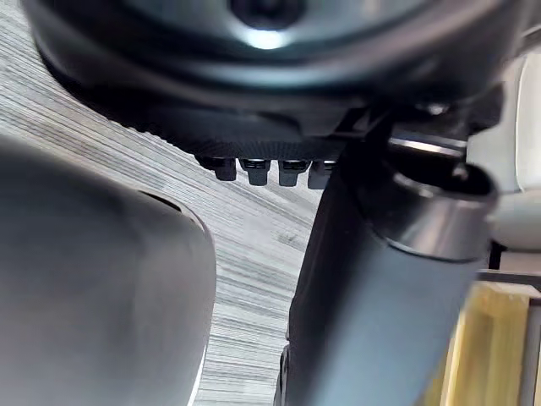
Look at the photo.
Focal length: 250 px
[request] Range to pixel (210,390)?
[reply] 0.598 m
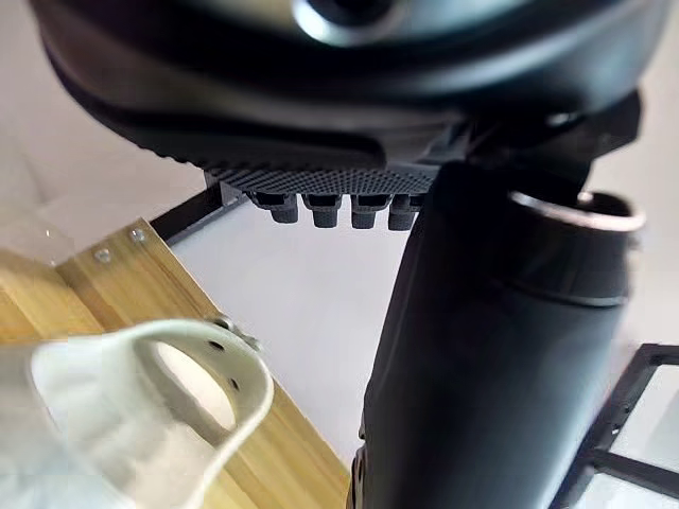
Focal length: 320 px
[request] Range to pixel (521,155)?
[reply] 0.050 m
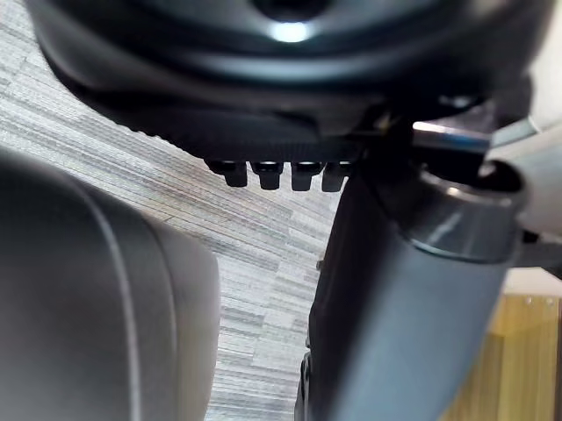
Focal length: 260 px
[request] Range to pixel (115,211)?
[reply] 0.099 m
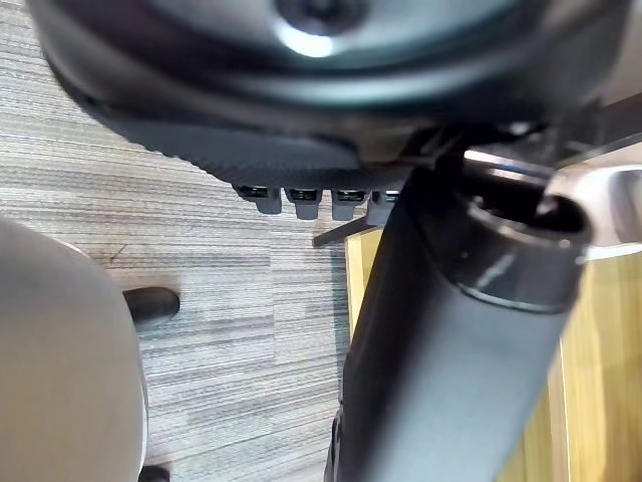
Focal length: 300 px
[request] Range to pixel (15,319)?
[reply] 0.144 m
